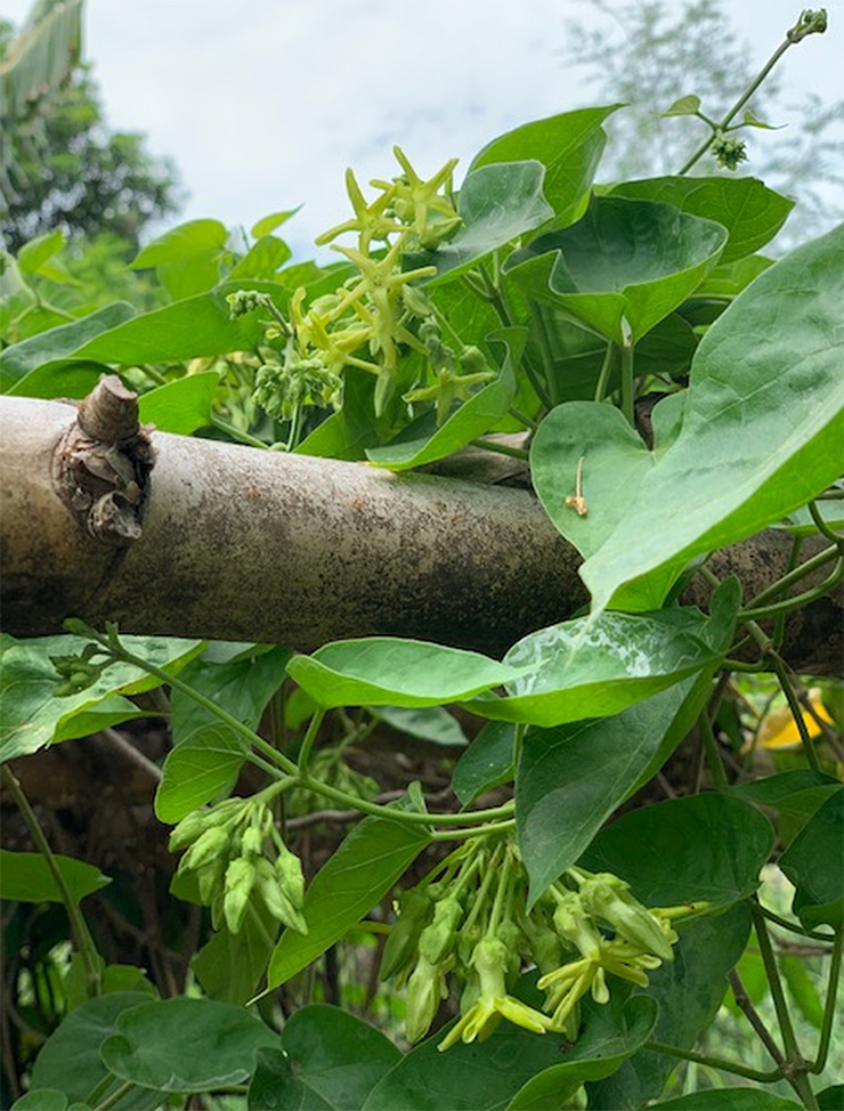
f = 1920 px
Which object is longer along its longest side, the green flower bud at (405, 934) or the flower cluster at (518, 938)?
=> the flower cluster
Looking at the picture, what's the actual width of the green flower bud at (405, 934)?
=> 0.8 cm
What depth does the camera see the green stem at (737, 105) at?
=> 60.3 cm
